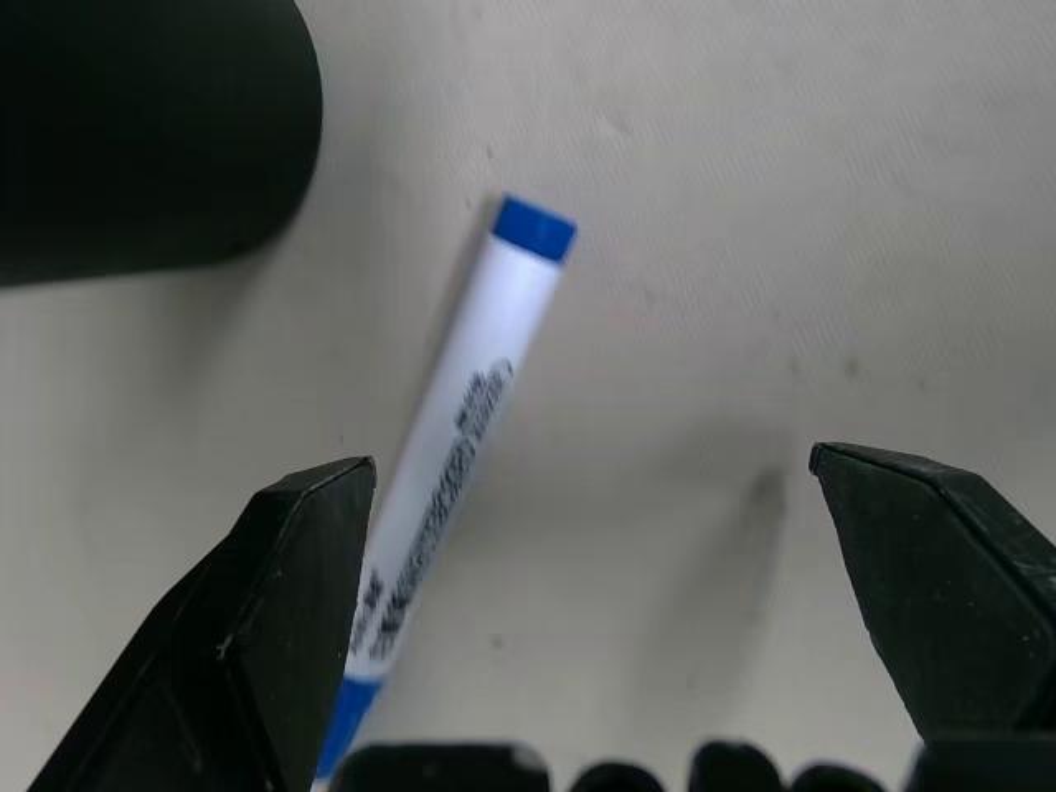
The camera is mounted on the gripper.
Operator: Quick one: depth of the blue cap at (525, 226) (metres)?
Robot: Around 0.11 metres.
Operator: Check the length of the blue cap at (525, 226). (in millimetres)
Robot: Around 13 millimetres.
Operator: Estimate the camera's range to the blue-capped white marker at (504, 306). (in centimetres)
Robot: Around 11 centimetres.
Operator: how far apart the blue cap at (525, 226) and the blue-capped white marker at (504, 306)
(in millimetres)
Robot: Around 14 millimetres.
